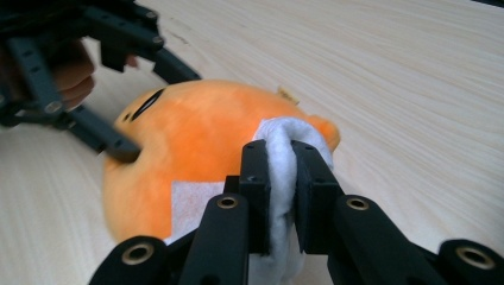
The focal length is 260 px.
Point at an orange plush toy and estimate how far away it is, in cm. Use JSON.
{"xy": [191, 121], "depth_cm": 12.9}
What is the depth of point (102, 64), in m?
0.20
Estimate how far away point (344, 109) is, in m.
0.25
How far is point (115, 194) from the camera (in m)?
0.14
